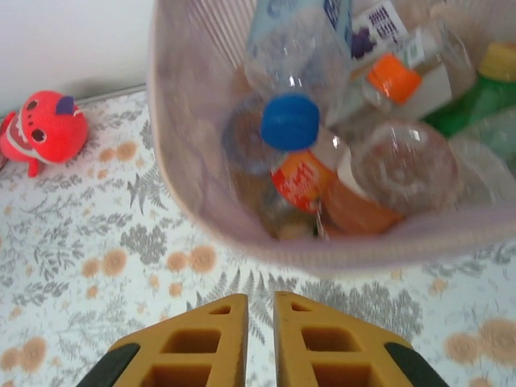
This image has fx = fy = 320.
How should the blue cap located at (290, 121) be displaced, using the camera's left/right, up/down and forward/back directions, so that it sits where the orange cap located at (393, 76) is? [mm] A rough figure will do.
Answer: 65mm to the right / 34mm up / 29mm forward
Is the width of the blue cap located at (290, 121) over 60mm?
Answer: No
